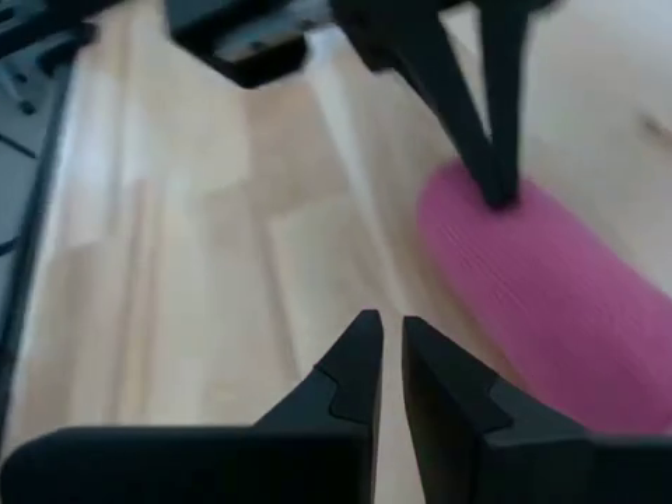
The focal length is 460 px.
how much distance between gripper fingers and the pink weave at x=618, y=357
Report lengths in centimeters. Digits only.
5.6
